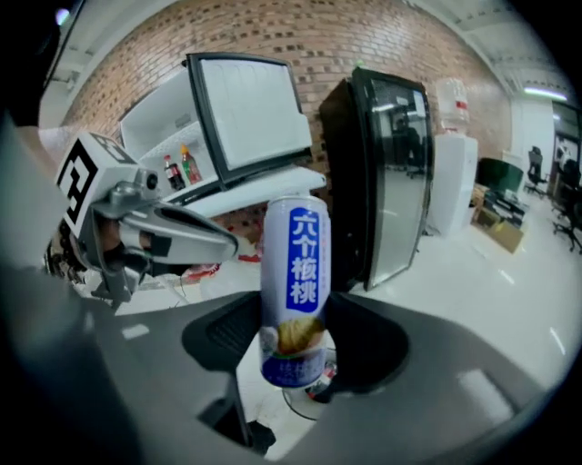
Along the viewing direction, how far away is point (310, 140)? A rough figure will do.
roughly 19 inches

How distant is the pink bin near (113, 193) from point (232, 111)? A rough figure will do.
pink bin not found

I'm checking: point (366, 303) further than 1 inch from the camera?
yes

